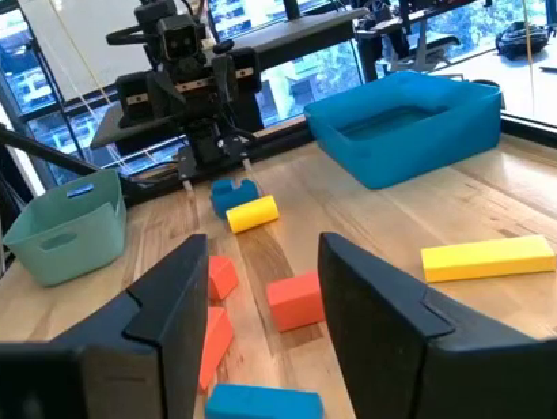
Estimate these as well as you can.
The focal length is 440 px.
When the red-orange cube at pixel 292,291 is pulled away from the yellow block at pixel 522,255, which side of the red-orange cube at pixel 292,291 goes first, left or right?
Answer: left
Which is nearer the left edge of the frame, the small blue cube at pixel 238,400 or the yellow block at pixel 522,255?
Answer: the small blue cube
